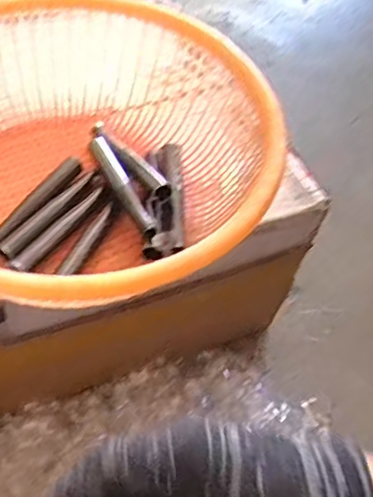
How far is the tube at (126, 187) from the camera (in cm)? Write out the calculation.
Opposite edges: (93, 138), (152, 237)
True size ≈ 12.4 cm
Size in pixels = √((152 − 93)² + (237 − 138)²) = 115 px
Focal length ≈ 590 px
Depth = focal length × true size / size in pixels = 590 × 12.4 / 115 = 63.6 cm
